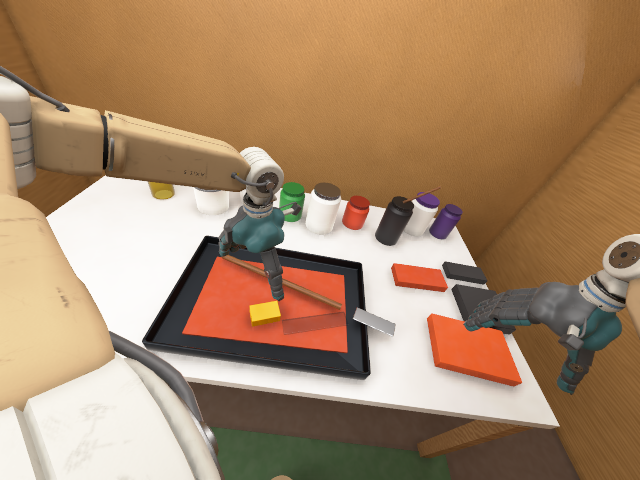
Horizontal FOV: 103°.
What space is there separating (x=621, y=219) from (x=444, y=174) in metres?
0.933

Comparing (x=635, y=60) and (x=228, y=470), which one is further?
(x=635, y=60)

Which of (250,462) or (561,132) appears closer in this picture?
(250,462)

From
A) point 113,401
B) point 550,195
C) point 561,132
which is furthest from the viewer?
point 550,195

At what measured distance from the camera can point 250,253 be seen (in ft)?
3.351

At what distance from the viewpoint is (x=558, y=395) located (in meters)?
1.504

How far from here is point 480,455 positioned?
4.356 ft

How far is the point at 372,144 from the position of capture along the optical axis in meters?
1.726

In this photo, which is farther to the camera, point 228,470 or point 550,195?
point 550,195

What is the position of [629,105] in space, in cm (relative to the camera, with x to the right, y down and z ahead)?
(172.7, -75.1, 141.4)

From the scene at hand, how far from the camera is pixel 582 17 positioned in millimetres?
1242

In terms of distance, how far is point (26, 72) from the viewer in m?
1.506

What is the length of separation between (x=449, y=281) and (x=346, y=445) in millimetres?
945

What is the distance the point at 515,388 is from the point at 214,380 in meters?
0.941

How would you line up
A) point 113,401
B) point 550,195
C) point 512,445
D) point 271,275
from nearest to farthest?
1. point 113,401
2. point 271,275
3. point 512,445
4. point 550,195

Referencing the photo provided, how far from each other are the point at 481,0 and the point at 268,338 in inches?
70.55

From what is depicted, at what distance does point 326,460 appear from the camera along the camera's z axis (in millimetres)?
1190

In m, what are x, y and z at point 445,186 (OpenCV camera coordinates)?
(0.942, -0.401, 1.902)

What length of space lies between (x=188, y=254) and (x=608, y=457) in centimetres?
218.1

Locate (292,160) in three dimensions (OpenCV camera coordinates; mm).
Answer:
(-200, -577, 1840)

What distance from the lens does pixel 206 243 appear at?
100.5 cm

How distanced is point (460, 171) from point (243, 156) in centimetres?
181.2

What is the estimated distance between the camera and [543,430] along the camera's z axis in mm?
1475
